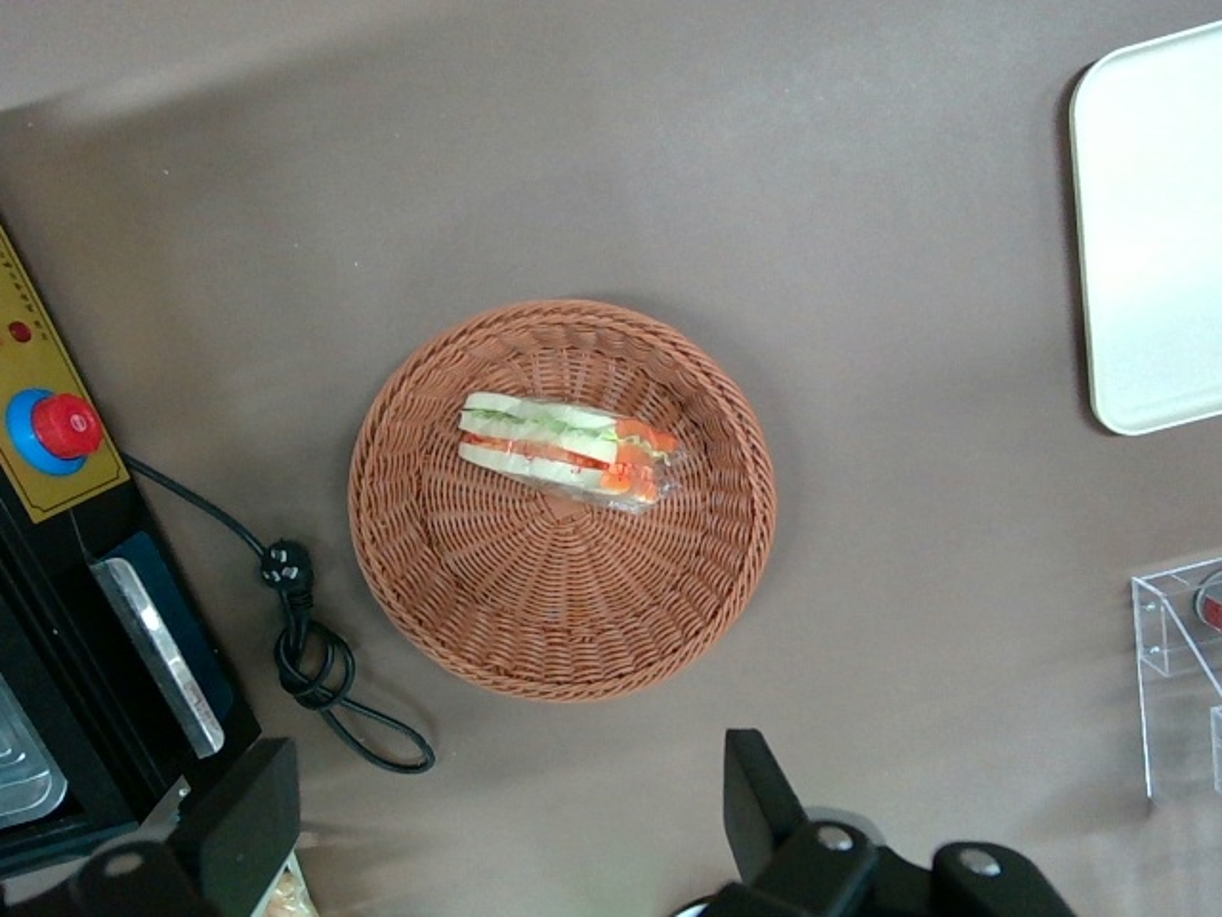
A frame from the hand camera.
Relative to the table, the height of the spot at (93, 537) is 0.078m.
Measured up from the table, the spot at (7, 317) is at 0.058m.
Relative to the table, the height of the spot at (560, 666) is 0.037m.
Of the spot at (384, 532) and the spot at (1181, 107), the spot at (1181, 107) is lower.
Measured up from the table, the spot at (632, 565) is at 0.017m.
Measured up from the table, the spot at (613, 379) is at 0.015m.
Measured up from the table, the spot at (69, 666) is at 0.140m.
